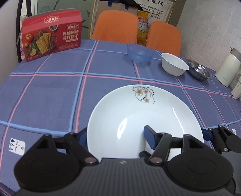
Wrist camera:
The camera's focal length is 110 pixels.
Input: I'd like the distance from the camera to the point at (184, 20). [cm] Leave out the unit.
Output: 96.1
Input: I want to know how far the white bowl near (174, 66) is from the camera. [cm] Leave out the unit.
Output: 32.4
Input: Tell me the distance between the camera and the red cracker box near (51, 34). [cm] Leave out the unit.
Output: 27.0
Input: The checked tablecloth near (45, 97) is how far from the camera, in cm? Leave out the unit.
Output: 19.7
Input: Which object has the greater depth, the point at (197, 111) or the white plate near (135, 120)?
Output: point at (197, 111)
